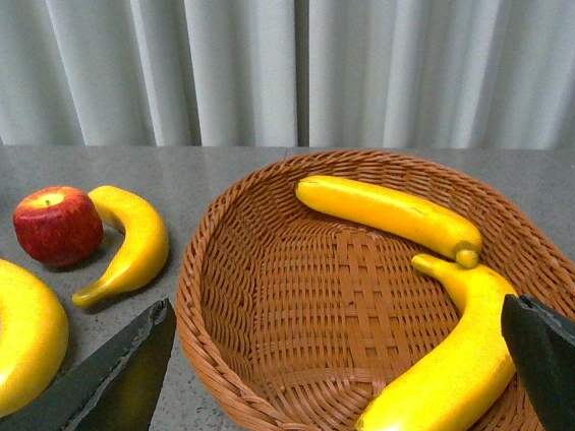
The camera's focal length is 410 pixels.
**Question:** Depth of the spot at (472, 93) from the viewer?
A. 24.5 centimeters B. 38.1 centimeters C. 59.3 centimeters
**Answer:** C

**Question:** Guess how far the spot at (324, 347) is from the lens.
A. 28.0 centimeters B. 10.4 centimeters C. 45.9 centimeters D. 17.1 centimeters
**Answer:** A

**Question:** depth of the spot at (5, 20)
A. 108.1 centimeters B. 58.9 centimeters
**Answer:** B

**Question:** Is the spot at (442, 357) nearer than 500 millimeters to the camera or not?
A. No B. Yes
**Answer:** B

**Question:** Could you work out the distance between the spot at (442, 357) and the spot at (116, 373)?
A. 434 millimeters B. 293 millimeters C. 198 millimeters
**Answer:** C

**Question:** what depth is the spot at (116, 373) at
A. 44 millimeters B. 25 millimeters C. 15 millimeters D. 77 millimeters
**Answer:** D

